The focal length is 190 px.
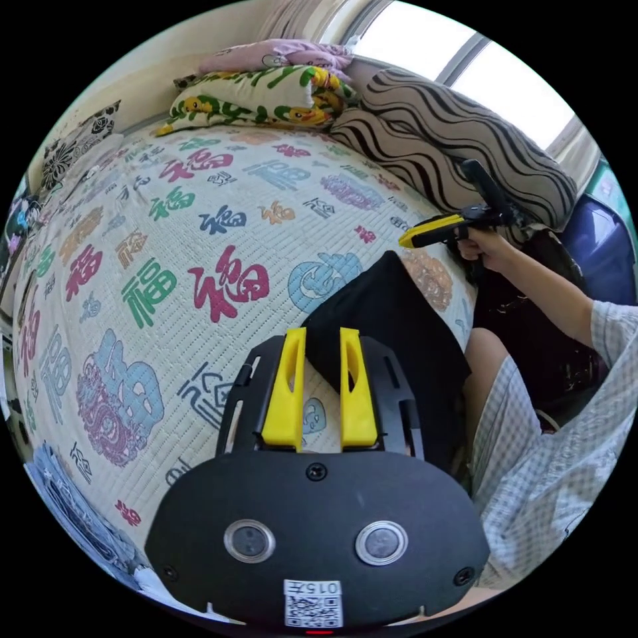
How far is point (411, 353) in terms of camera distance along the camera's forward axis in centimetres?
30.6

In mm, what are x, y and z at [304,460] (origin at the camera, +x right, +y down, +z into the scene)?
(-5, 42, 49)

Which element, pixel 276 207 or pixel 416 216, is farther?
pixel 416 216

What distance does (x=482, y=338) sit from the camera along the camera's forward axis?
1.339 ft

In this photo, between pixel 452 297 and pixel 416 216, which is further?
pixel 416 216

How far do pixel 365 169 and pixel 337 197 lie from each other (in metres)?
0.365

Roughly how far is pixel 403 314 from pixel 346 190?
40.6 cm

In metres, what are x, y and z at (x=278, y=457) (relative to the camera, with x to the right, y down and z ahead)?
(-0.013, 0.042, 0.049)

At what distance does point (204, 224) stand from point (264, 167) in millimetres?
289

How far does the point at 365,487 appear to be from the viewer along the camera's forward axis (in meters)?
0.041

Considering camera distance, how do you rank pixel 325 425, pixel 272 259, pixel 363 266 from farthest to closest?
pixel 363 266
pixel 272 259
pixel 325 425

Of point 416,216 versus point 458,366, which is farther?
point 416,216

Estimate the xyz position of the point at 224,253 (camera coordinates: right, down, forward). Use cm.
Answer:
(-16.5, -12.4, 28.4)

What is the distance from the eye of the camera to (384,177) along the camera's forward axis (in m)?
0.622

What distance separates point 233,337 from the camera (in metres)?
0.248

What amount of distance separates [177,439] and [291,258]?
0.338 m

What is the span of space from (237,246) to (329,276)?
175 millimetres

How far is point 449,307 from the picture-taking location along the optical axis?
0.410 metres

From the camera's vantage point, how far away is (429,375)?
1.007 feet

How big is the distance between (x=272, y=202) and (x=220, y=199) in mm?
120

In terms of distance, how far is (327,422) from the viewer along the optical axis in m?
0.249

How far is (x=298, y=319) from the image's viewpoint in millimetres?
284

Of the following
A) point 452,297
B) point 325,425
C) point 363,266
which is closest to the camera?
point 325,425
